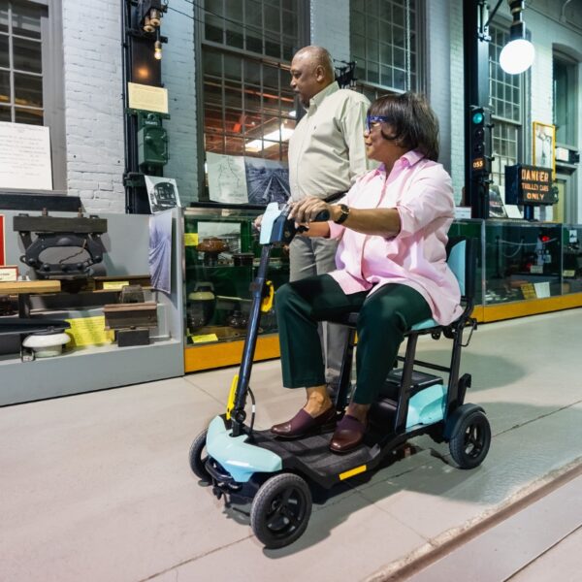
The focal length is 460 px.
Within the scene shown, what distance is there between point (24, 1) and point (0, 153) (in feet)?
4.24

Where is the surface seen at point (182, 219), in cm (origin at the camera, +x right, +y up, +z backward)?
(-65, 43, -280)

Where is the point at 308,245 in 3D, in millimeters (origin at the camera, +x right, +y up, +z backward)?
(83, 209, -2150)

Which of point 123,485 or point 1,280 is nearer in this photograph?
point 123,485

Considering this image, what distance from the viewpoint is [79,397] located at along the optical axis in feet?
7.77

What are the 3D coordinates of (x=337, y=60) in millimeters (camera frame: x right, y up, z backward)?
(522, 2608, -5262)

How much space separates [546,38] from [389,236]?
8434mm

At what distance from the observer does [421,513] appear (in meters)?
1.30

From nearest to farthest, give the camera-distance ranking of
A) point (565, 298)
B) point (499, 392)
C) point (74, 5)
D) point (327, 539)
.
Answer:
point (327, 539) → point (499, 392) → point (74, 5) → point (565, 298)

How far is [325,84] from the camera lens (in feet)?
6.95

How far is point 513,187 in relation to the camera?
629 centimetres

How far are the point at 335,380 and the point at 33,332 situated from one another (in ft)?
5.12

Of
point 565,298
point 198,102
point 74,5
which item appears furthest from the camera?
point 565,298

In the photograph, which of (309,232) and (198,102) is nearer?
(309,232)

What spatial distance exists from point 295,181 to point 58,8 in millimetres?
3097

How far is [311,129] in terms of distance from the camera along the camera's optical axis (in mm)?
2100

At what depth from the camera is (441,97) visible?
6.34m

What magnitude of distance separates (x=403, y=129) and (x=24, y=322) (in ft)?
6.76

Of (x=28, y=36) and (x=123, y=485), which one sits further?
(x=28, y=36)

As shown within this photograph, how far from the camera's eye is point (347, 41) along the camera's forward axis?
17.6ft

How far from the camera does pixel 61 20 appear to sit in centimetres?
379

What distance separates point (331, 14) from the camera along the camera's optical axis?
5234mm

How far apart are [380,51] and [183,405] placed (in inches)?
214
